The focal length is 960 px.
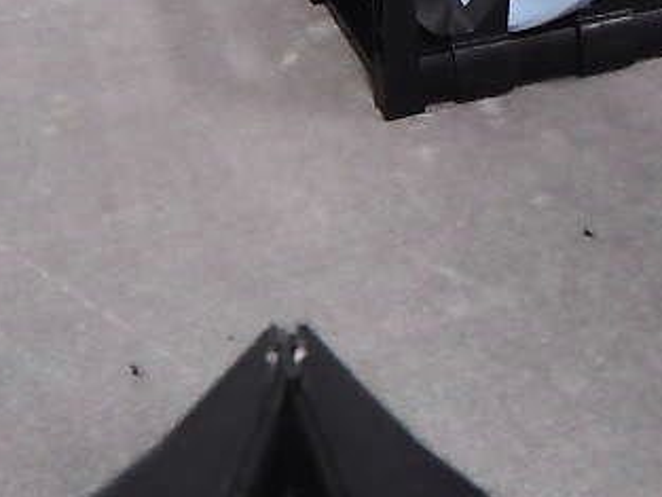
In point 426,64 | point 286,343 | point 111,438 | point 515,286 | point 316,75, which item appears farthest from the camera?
point 316,75

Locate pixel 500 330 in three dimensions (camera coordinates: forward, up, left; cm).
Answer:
(27.7, -2.3, -4.8)

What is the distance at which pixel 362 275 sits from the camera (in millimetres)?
296

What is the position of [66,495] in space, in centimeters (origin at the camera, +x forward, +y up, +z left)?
(24.1, -6.1, 6.5)

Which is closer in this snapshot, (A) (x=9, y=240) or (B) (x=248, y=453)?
(B) (x=248, y=453)

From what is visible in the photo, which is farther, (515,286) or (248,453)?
(515,286)

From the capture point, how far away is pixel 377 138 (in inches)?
13.85

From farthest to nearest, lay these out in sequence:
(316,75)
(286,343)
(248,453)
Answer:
1. (316,75)
2. (286,343)
3. (248,453)

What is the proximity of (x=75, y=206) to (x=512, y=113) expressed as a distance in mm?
164

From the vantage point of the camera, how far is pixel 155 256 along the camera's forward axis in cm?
30.7

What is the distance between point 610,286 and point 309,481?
20.4cm

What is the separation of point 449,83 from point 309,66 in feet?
0.205

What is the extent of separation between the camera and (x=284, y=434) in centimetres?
11.4

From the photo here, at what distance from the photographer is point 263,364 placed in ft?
0.383

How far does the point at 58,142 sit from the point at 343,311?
142 millimetres

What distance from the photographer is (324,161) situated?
1.124 feet

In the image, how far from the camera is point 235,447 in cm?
9.7

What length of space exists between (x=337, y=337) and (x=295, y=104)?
0.126 metres

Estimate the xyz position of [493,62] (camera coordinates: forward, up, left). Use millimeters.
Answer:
(363, 71, -62)

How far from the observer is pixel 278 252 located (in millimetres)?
306

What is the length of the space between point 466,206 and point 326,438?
0.750ft

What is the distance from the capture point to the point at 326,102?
1.221 ft
